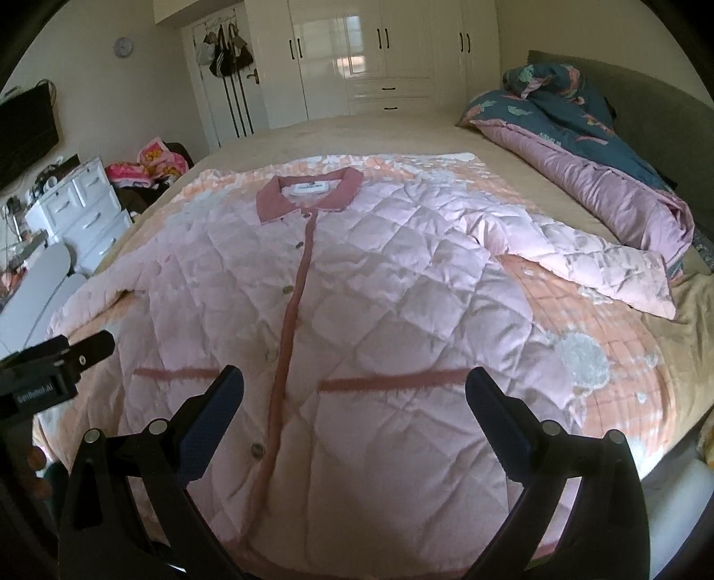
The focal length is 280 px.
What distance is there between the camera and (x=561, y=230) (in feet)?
1.162

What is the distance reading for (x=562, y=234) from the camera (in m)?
0.343

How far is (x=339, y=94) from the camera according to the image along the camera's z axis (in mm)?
2098

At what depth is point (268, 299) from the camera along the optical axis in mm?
329

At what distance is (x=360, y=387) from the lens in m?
0.225

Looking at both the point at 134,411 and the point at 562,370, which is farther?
the point at 134,411

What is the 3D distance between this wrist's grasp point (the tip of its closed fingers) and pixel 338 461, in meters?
0.104

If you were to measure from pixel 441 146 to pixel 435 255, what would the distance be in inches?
27.95

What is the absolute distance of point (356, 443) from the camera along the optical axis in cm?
18.7

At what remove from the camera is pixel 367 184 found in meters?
0.529

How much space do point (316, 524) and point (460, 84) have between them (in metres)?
3.062

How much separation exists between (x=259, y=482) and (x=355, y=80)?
2821 millimetres

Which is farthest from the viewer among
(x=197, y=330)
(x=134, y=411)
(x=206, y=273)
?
(x=206, y=273)

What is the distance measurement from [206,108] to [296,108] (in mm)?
1362

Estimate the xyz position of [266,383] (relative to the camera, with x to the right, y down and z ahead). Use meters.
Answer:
(-0.083, 0.084, 0.238)

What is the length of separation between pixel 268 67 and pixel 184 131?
120.6 centimetres

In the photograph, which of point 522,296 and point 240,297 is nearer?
point 522,296

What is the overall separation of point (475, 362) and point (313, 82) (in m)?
2.748

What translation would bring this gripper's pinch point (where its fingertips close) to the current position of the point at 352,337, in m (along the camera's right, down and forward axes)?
(-0.004, 0.007, 0.142)

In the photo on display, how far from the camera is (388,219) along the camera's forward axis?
427 mm

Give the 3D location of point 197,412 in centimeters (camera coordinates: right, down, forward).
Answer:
(-5.0, 3.8, 7.0)

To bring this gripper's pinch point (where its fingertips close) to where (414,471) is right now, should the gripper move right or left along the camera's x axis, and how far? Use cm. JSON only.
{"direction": "right", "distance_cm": 4.2}

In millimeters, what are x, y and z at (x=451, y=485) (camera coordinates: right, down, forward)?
(69, 137, 151)

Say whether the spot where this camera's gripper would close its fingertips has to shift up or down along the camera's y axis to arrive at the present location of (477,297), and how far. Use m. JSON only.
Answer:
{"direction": "up", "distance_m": 0.032}

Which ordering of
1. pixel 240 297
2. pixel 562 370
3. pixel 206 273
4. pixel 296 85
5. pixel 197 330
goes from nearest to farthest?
pixel 562 370, pixel 197 330, pixel 240 297, pixel 206 273, pixel 296 85

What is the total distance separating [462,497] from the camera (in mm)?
143

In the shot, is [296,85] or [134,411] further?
[296,85]
